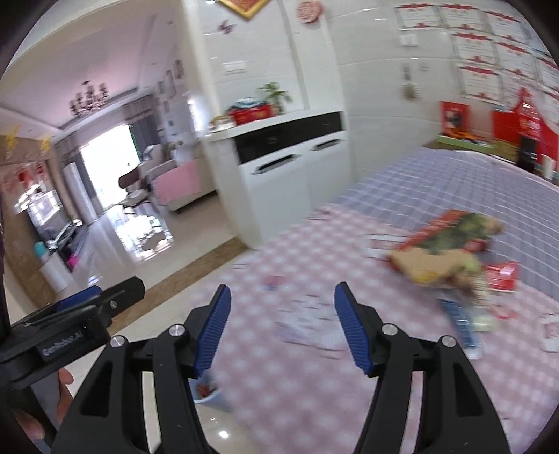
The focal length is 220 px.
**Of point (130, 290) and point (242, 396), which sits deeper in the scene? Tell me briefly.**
Point (242, 396) is farther.

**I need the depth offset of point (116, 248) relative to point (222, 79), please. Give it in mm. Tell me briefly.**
It's 1193 mm deeper.

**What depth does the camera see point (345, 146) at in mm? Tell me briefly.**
Point (345, 146) sits about 1399 mm away.

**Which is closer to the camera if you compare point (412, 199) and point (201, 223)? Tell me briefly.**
The closer one is point (412, 199).

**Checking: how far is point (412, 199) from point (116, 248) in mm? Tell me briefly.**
That's roughly 3078 mm.

